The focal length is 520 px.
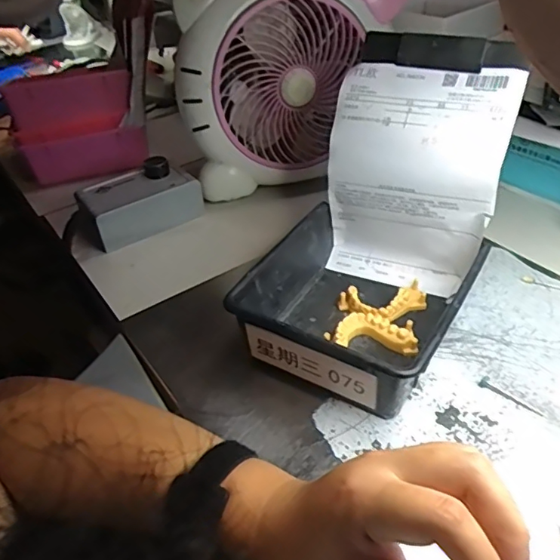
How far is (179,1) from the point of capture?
0.557 m

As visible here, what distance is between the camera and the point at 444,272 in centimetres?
49.5

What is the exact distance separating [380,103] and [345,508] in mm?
345

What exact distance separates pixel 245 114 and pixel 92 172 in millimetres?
270

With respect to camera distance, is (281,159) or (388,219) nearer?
(388,219)

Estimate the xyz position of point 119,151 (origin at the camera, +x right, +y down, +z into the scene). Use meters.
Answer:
(-0.228, -0.183, 0.741)

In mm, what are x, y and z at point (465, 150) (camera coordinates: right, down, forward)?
(148, -103, 426)

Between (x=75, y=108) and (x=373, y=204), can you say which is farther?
(x=75, y=108)

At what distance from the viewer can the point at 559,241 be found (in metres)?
0.562

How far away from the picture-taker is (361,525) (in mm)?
232

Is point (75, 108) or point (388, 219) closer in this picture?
point (388, 219)

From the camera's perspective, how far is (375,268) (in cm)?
52.4

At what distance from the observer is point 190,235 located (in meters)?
0.632

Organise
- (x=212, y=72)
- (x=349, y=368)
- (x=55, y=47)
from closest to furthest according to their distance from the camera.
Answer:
(x=349, y=368)
(x=212, y=72)
(x=55, y=47)

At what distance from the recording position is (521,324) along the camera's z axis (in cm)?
46.6

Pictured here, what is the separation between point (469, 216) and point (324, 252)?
0.475ft

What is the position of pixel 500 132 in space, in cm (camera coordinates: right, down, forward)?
(17.2, -11.5, 41.6)

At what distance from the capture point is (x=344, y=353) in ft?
1.199

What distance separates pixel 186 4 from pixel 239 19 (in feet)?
0.194

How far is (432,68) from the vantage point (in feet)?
1.481

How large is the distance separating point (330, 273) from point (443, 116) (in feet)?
0.600

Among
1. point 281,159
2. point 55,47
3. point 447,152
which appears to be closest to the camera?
point 447,152

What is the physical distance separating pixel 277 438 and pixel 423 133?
0.275 meters
